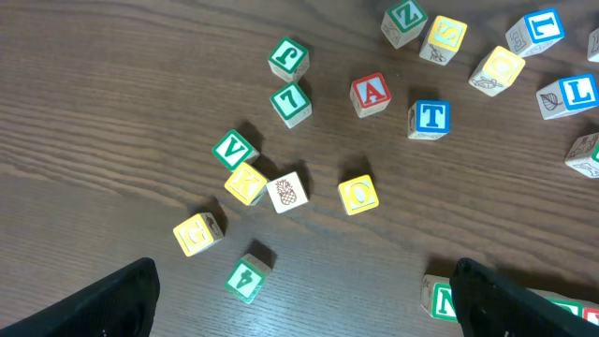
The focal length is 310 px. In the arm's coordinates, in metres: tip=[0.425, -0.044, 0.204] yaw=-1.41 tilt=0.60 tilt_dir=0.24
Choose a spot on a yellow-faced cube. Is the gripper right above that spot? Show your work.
Yellow-faced cube: at (357, 190)
Spot straight below the gripper: (311, 233)
Offset right in the image ≈ 0.042 m
Offset up in the image ≈ 0.041 m
Image right, in the arm's axes = (cos(yaw), sin(yaw)) = (cos(-1.41), sin(-1.41)) = (0.160, -0.987)
Image up, in the arm's axes = (-sin(yaw), cos(yaw)) = (0.987, 0.160)
Move = offset right × image right + offset up × image up = 0.042 × (0.160, -0.987) + 0.041 × (0.987, 0.160) = (0.047, -0.035) m
Goal = tip + move = (0.425, -0.044) + (0.047, -0.035) = (0.472, -0.079) m
Length of the move = √(0.047² + (-0.035)²) = 0.059 m
Lined up (within 0.02 m)? 0.059 ≥ 0.02, so no
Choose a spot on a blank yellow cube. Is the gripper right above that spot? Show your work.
Blank yellow cube: at (198, 233)
Spot straight below the gripper: (311, 233)
Offset right in the image ≈ -0.102 m
Offset up in the image ≈ -0.001 m
Image right, in the arm's axes = (cos(yaw), sin(yaw)) = (cos(-1.41), sin(-1.41)) = (0.160, -0.987)
Image up, in the arm's axes = (-sin(yaw), cos(yaw)) = (0.987, 0.160)
Move = offset right × image right + offset up × image up = -0.102 × (0.160, -0.987) + (-0.001) × (0.987, 0.160) = (-0.017, 0.101) m
Goal = tip + move = (0.425, -0.044) + (-0.017, 0.101) = (0.408, 0.057) m
Length of the move = √((-0.017)² + 0.101²) = 0.102 m
Lined up (within 0.02 m)? 0.102 ≥ 0.02, so no
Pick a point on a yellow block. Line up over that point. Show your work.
Yellow block: at (447, 29)
Spot straight below the gripper: (311, 233)
Offset right in the image ≈ 0.130 m
Offset up in the image ≈ 0.193 m
Image right, in the arm's axes = (cos(yaw), sin(yaw)) = (cos(-1.41), sin(-1.41)) = (0.160, -0.987)
Image up, in the arm's axes = (-sin(yaw), cos(yaw)) = (0.987, 0.160)
Move = offset right × image right + offset up × image up = 0.130 × (0.160, -0.987) + 0.193 × (0.987, 0.160) = (0.211, -0.097) m
Goal = tip + move = (0.425, -0.044) + (0.211, -0.097) = (0.636, -0.141) m
Length of the move = √(0.211² + (-0.097)²) = 0.232 m
Lined up already (within 0.02 m)? 0.232 ≥ 0.02, so no
